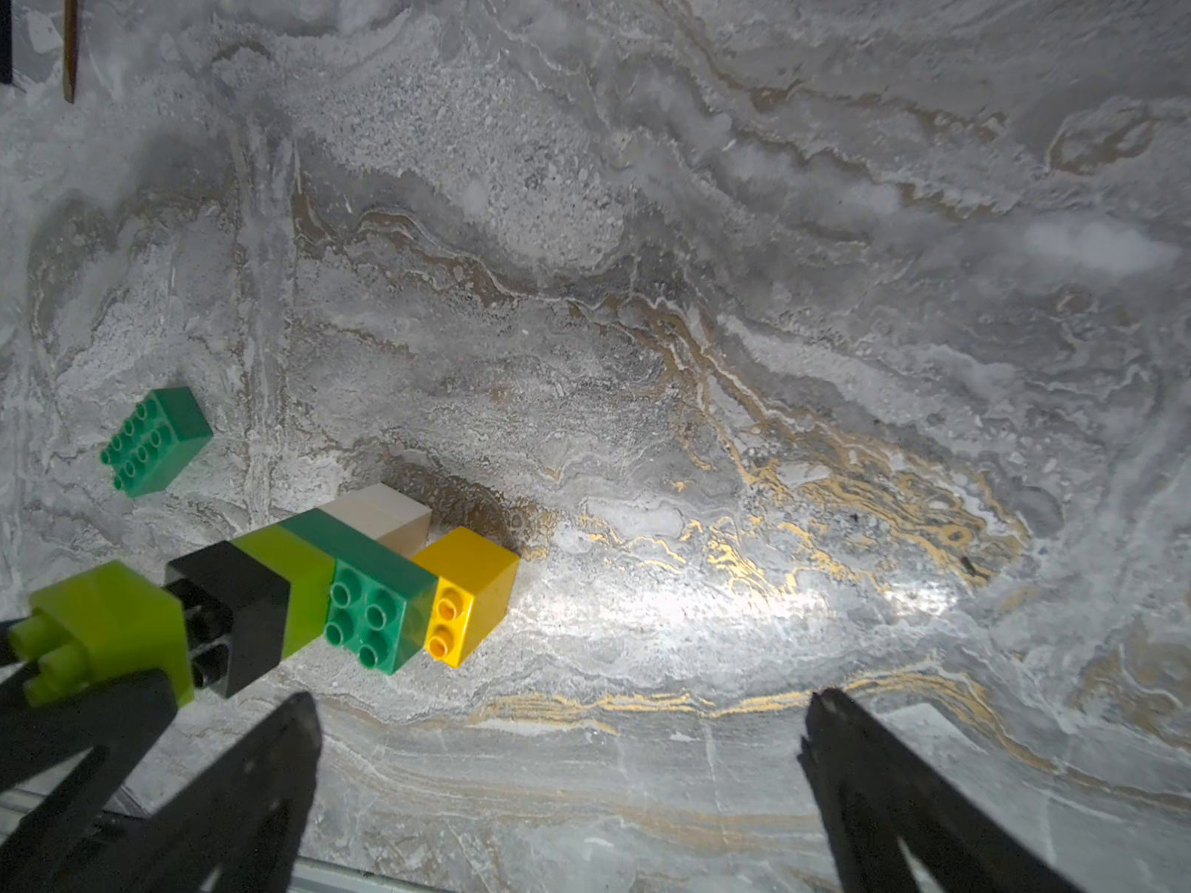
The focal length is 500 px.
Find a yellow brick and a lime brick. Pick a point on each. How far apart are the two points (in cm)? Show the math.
Yellow brick: pixel (476, 568), depth ≈ 20.2 cm
Lime brick: pixel (104, 627), depth ≈ 13.2 cm
Offset across the image ≈ 8.5 cm
Depth offset = 20.2 - 13.2 = 7.0 cm
Total distance = √(offset across the image² + depth offset²) = √(8.5² + 7.0²) = 11.0 cm
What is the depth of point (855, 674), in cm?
17.8
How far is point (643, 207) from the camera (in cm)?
18.1
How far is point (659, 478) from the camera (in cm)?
19.3
